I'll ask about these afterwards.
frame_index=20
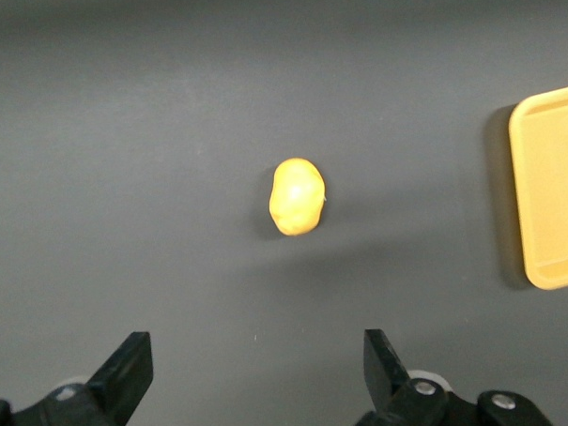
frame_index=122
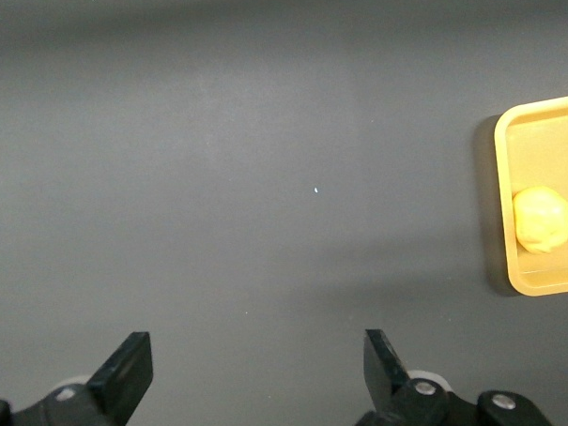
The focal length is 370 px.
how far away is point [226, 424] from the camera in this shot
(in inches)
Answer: 22.7
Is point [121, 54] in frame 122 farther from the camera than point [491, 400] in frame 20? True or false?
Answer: true
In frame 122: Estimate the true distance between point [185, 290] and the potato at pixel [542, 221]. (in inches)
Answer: 19.8
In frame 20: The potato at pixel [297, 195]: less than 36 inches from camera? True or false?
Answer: true
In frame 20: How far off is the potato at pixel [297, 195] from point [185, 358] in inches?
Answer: 10.8
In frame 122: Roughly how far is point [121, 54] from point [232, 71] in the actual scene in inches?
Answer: 6.4
